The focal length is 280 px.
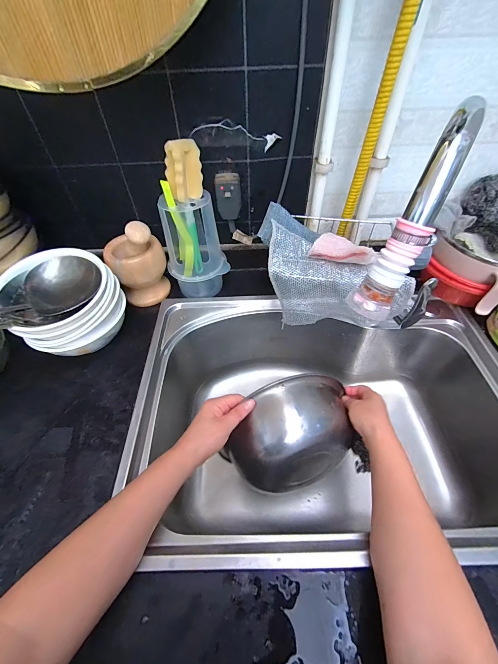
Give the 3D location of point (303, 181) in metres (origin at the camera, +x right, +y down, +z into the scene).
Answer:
(0.097, -0.268, 0.509)

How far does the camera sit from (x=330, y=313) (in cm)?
42.2

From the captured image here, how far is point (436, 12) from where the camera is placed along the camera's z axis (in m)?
0.357

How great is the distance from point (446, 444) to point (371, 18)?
65.5 centimetres

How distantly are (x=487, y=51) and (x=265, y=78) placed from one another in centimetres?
30.2

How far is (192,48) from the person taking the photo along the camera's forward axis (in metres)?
0.377

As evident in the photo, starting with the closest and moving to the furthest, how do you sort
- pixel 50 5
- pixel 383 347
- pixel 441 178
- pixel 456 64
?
pixel 441 178, pixel 50 5, pixel 456 64, pixel 383 347

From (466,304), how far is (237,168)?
1.535 feet

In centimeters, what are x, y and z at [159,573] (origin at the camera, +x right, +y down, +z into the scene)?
(-9.5, 25.8, 30.3)

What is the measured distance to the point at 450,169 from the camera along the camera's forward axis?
208 millimetres

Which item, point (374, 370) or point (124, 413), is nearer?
point (124, 413)

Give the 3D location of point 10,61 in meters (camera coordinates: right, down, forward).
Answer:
(-0.240, -0.272, 0.287)

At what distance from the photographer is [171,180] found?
1.429 ft

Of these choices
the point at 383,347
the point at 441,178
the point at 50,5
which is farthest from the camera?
the point at 383,347

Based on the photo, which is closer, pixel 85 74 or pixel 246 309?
pixel 85 74

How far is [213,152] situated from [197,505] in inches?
22.87

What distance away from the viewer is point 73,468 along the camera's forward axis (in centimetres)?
38.2

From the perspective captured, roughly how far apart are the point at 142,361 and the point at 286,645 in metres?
0.390

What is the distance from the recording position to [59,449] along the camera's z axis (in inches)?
15.72

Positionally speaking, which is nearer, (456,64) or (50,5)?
(50,5)

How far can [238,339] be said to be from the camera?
1.959 ft

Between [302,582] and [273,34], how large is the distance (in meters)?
0.654

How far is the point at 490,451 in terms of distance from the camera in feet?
1.446
